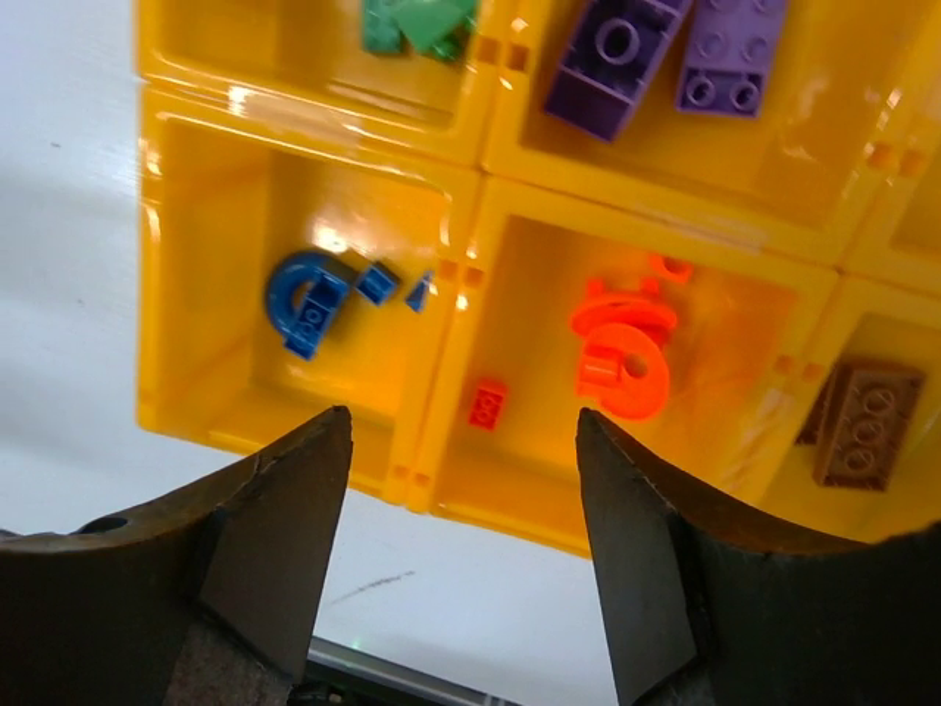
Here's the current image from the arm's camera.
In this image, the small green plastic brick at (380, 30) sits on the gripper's left.
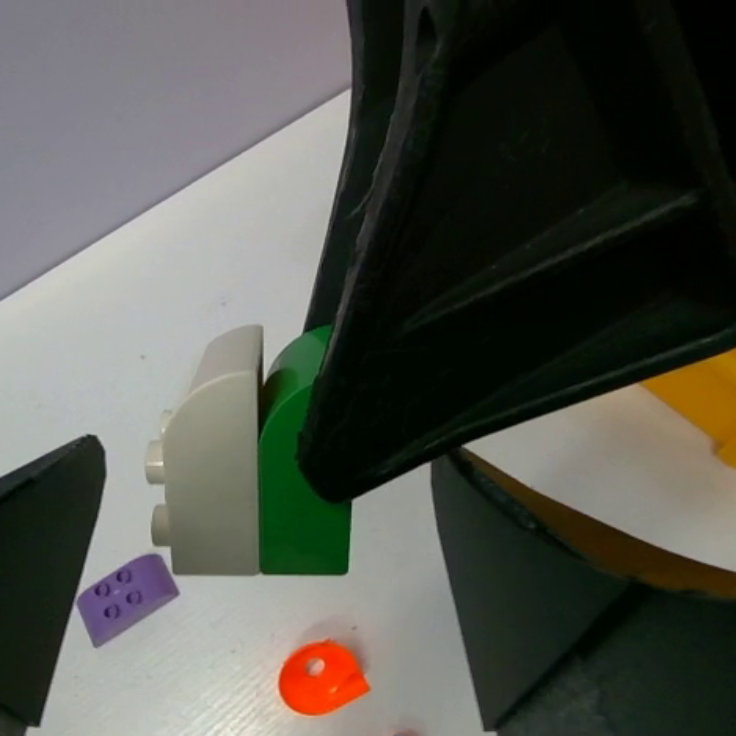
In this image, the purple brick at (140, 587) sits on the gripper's left.
